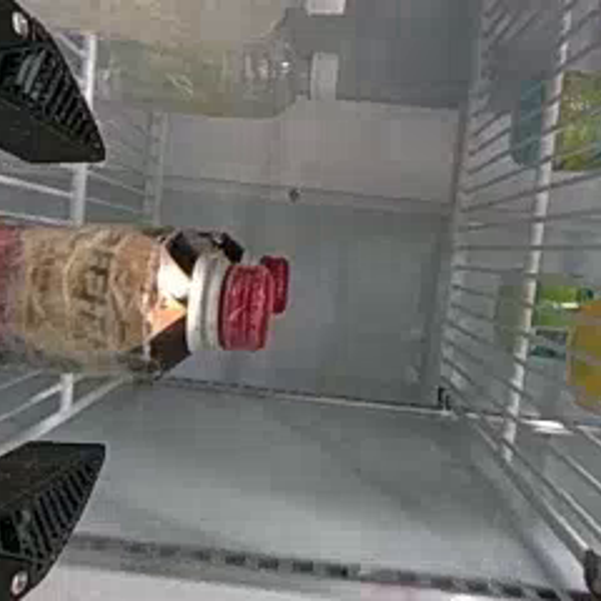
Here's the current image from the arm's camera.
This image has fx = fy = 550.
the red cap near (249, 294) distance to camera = 23 centimetres
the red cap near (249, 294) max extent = 4 centimetres
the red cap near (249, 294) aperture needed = 2 centimetres
